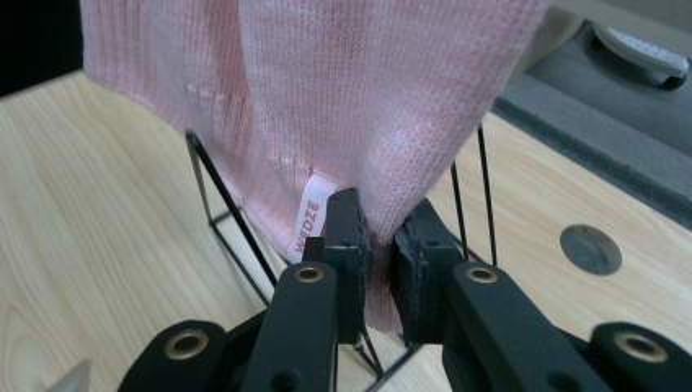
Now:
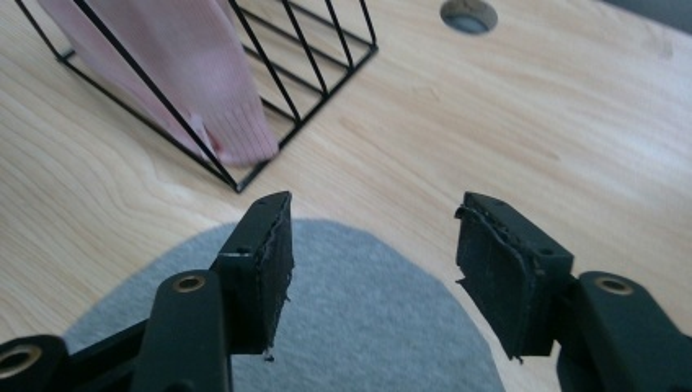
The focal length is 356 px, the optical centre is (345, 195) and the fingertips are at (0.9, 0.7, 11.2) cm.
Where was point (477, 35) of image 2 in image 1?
[598, 274]
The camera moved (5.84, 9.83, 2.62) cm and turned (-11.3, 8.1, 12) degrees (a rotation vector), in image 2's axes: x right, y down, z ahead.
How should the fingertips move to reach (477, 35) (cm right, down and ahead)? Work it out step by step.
In image 1: (598, 274)
Lens distortion: small
Corrected for the turn = (598, 274) rotated by (11.3, -8.1, -12) degrees = (530, 155)
Parallax in y = 155 − 35 = 120 px
Pixels from centre = 155 − 195 = -40 px
Depth = (focal length × move down − pixels from centre × move ahead) / parallax = (356 × 9.83 − (-40) × 2.62) / 120 = (3499.48 − (-104.8)) / 120 = 3604.28 / 120 = 30.0 cm
Right of the camera = (x − centre x) × depth / focal length = (477 − 345) × 30.0 / 356 = 11.1 cm
Down from the camera = (y − centre y) × depth / focal length = (35 − 195) × 30.0 / 356 = -13.5 cm
Offset = (right, down, depth) − fingertips = (11.1, -13.5, 30.0) − (0.9, 0.7, 11.2) = (10.2, -14.2, 18.8) cm
Between the fingers? no
